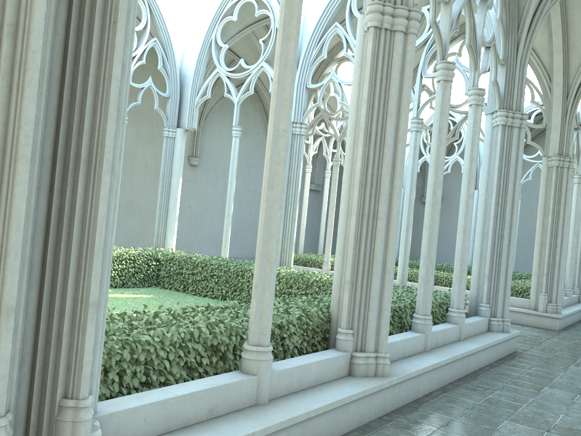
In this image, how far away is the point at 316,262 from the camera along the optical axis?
17422 mm

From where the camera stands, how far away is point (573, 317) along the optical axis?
14.2m

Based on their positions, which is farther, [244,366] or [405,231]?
[405,231]

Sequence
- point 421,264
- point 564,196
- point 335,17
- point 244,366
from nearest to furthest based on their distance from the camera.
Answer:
point 244,366 → point 421,264 → point 335,17 → point 564,196

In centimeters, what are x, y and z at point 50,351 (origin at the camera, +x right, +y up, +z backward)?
(-118, -65, -267)

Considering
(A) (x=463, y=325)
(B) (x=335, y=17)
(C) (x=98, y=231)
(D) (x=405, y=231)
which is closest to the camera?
(C) (x=98, y=231)

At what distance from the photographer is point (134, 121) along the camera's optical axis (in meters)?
18.4

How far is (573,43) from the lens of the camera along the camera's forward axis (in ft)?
41.0

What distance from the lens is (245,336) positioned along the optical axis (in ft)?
15.2

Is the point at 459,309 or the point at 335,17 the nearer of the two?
the point at 459,309

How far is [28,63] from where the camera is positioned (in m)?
2.38

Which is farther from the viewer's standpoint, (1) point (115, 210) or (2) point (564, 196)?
(2) point (564, 196)

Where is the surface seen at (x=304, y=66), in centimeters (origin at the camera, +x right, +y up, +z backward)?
(30, 329, -1190)

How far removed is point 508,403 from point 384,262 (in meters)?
2.37

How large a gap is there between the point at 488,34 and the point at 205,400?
332 inches

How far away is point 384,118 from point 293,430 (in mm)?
3087

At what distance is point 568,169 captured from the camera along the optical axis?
42.5 ft

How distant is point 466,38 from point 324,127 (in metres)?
12.4

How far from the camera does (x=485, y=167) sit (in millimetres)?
9470

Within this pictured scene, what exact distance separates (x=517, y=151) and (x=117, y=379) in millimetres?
7835

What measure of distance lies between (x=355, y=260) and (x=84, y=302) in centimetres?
319

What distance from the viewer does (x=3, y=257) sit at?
92.9 inches

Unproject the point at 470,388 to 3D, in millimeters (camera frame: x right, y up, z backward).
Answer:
(2206, -2093, -6663)
